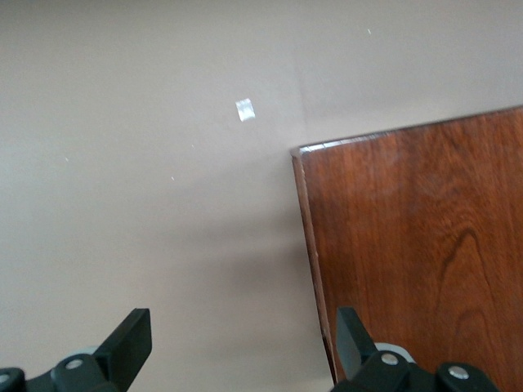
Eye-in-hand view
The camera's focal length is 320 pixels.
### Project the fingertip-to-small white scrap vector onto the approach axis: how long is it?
367 millimeters

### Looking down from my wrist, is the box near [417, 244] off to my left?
no

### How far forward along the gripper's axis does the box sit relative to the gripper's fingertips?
163 millimeters

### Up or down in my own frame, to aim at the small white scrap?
up

